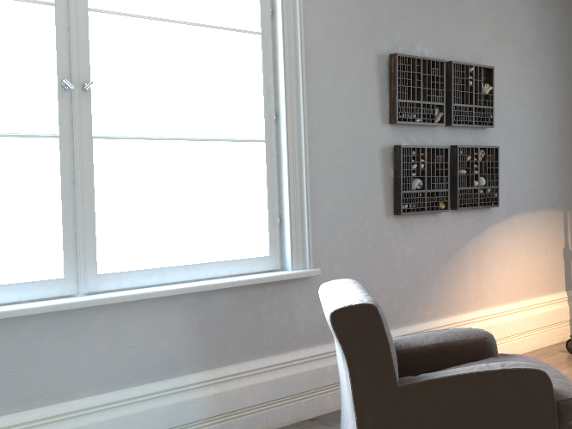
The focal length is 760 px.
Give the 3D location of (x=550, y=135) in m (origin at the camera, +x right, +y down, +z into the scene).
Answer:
(1.99, -0.60, 5.71)

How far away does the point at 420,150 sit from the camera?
459 centimetres

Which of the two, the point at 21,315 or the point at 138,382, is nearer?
the point at 21,315

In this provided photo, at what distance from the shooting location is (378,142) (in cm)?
446

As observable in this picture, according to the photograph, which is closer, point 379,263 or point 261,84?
point 261,84

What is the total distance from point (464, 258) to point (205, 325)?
2.07 m

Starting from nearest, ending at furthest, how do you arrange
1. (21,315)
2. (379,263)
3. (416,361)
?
(21,315)
(416,361)
(379,263)

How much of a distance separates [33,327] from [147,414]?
2.16ft

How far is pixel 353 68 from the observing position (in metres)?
4.32

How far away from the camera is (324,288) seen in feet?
10.5

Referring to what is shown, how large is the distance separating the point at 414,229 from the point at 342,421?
5.59 feet

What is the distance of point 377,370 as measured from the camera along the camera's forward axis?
2.65 metres

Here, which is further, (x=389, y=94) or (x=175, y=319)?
(x=389, y=94)

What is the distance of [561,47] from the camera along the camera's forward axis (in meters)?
5.84

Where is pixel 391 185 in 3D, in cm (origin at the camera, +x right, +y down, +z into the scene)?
(63, -17, 453)

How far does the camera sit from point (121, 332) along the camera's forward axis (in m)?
3.36

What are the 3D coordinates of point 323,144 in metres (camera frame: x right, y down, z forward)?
(0.21, -0.39, 4.17)

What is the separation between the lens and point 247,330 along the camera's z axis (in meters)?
3.81

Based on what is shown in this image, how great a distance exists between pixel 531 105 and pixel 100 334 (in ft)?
12.1

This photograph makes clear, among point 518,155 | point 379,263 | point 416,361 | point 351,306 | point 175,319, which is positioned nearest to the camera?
point 351,306

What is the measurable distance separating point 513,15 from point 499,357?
3.04m

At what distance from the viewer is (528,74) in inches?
218

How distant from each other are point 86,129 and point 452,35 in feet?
8.79
